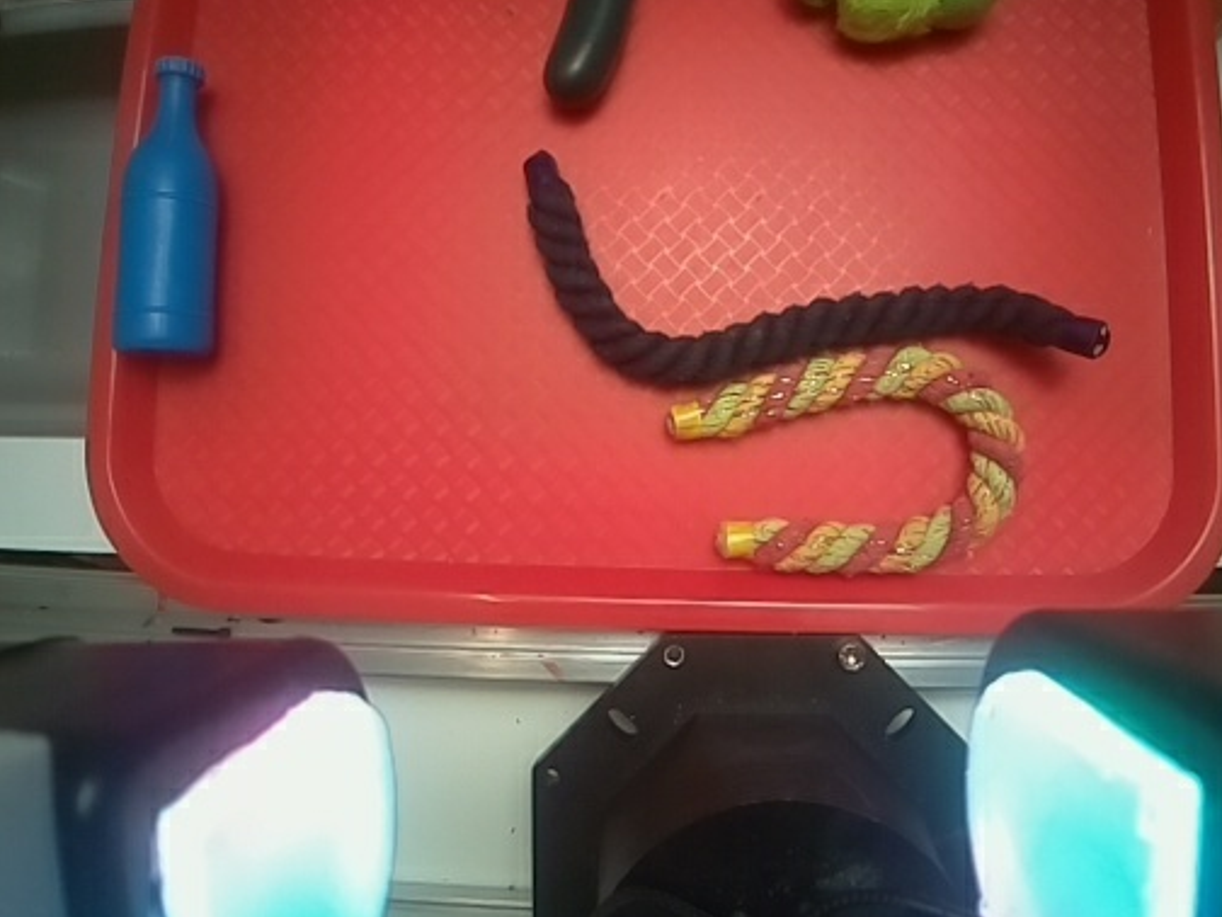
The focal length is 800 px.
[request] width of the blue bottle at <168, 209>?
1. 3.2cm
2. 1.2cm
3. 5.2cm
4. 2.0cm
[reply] 1
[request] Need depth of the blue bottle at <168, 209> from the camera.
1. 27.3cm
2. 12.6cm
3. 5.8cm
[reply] 1
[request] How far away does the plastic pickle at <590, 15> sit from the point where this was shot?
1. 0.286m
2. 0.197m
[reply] 1
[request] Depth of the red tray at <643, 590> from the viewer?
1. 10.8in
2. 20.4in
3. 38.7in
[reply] 1
